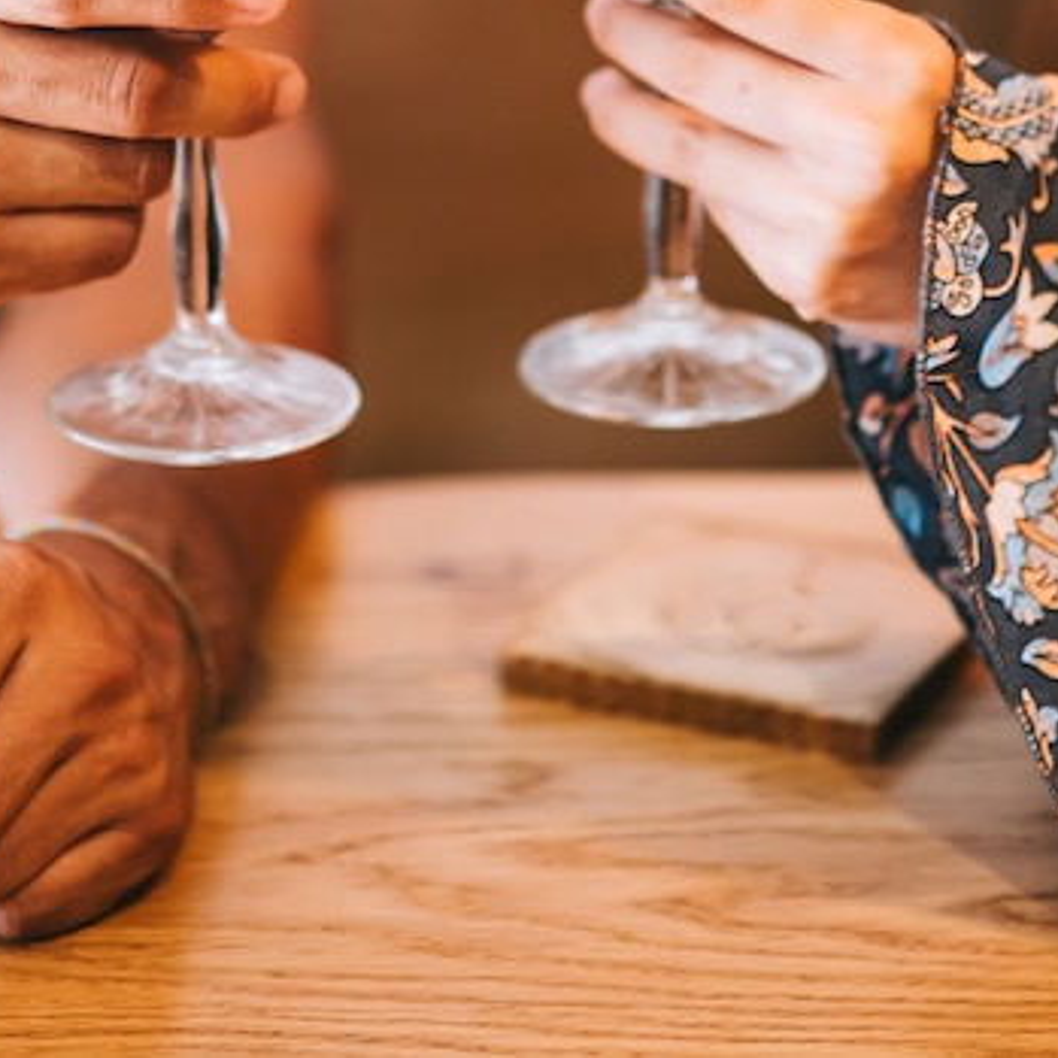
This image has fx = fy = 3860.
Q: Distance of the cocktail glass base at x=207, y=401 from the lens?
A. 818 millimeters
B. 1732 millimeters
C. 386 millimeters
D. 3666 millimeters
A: A. 818 millimeters
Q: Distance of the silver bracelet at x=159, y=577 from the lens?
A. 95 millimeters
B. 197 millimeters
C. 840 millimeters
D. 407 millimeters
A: C. 840 millimeters
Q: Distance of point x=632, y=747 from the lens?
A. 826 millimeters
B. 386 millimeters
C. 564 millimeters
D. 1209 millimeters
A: A. 826 millimeters
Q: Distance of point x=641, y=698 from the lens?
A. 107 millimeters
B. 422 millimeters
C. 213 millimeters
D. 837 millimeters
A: D. 837 millimeters
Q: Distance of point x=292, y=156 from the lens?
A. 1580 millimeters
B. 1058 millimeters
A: B. 1058 millimeters
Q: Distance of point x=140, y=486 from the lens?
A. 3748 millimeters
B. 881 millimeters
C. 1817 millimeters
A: B. 881 millimeters
